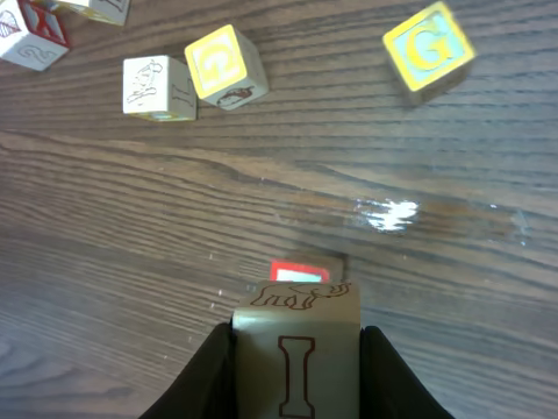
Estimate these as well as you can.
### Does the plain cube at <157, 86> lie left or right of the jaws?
Left.

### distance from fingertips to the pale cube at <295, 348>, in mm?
Approximately 13 mm.

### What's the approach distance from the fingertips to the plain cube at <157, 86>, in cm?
Approximately 14.2 cm.

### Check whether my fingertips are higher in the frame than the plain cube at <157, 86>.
No.

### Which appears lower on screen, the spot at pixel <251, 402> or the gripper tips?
The spot at pixel <251, 402>.

